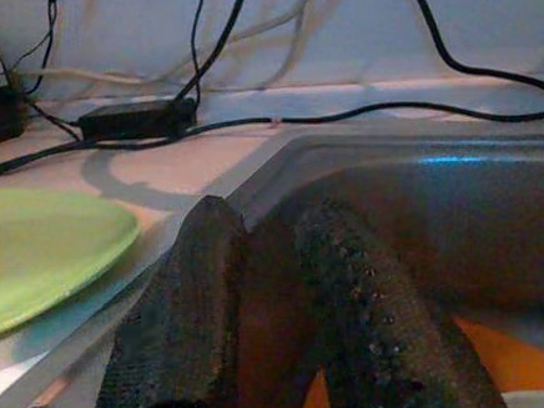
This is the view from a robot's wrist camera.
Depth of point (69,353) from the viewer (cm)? 22.3 centimetres
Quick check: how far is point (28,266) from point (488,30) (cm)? 40.6 centimetres
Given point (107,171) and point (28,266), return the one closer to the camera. point (28,266)
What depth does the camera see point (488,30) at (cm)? 43.3 centimetres
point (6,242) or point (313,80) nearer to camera point (6,242)
